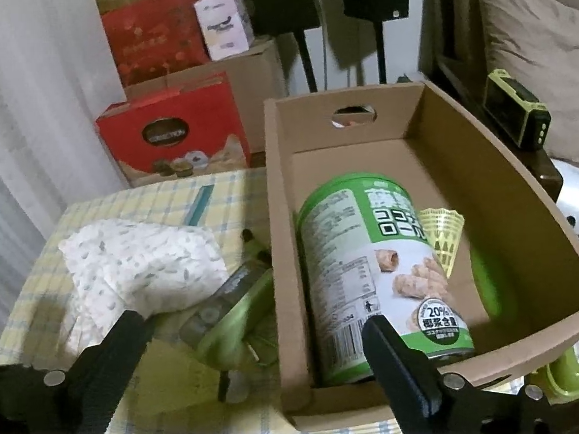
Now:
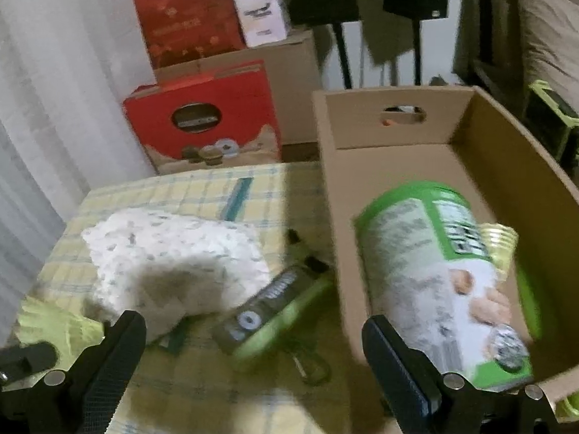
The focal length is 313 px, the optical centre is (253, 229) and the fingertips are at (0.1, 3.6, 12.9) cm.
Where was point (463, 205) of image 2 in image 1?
[398, 192]
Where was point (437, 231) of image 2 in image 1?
[365, 216]
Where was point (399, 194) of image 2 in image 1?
[334, 186]
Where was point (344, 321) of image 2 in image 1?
[276, 303]
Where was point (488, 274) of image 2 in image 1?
[420, 253]
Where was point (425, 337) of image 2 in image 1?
[352, 313]
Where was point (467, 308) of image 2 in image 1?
[391, 284]
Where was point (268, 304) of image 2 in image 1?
[225, 298]
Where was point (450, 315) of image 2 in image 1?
[374, 291]
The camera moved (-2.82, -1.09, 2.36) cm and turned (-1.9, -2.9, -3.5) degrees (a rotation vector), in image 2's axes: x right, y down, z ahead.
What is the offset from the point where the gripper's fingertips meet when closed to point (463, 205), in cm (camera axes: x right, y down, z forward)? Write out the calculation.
In image 1: (398, 192)
Lens distortion: too large to triangulate
Depth ≈ 18.0 cm
Right of the camera ≈ 14.5 cm
Down from the camera ≈ -1.6 cm
From the fingertips = (right, down, depth) - fingertips = (14.5, -1.6, 18.0) - (0.1, 3.6, 12.9) = (14.4, -5.2, 5.1) cm
Is that point where the fingertips would close? no
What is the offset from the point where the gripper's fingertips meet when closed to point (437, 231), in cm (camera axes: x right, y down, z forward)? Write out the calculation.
In image 1: (365, 216)
Lens distortion: too large to triangulate
Depth ≈ 16.4 cm
Right of the camera ≈ 10.9 cm
Down from the camera ≈ 0.1 cm
From the fingertips = (right, down, depth) - fingertips = (10.9, 0.1, 16.4) - (0.1, 3.6, 12.9) = (10.8, -3.5, 3.5) cm
Is that point where the fingertips would close? no
